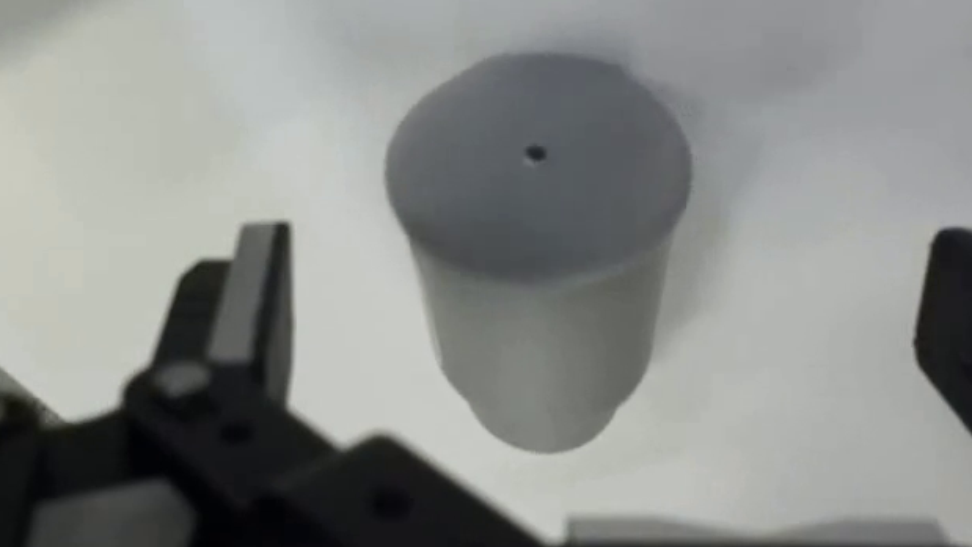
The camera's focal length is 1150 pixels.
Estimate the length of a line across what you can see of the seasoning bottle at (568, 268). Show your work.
Real size ~ 6.3 cm
Endpoints: (502, 56), (614, 413)
Apparent size = sqrt((614 - 502)**2 + (413 - 56)**2) = 374 px
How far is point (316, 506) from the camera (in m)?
0.091
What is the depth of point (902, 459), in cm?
23.6
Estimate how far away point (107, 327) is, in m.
0.291
